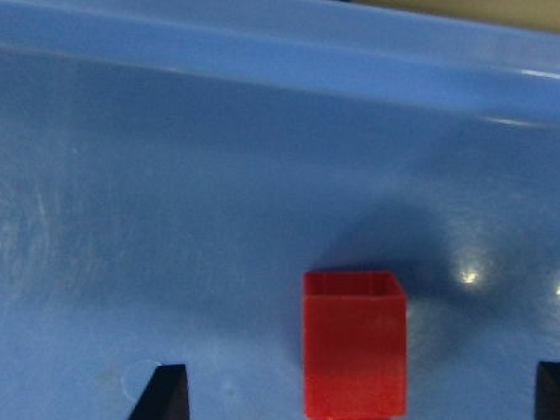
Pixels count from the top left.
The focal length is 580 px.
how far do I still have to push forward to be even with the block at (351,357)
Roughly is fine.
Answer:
It's 1 centimeter.
